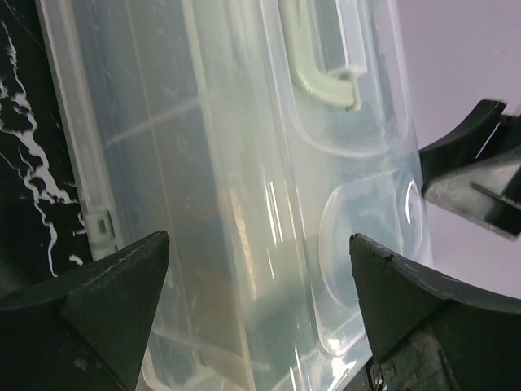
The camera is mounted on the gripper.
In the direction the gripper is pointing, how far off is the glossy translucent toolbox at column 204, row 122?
25 mm
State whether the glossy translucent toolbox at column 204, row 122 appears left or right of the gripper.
Left
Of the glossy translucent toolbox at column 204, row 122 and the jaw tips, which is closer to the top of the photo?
The glossy translucent toolbox at column 204, row 122
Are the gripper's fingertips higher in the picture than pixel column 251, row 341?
Yes
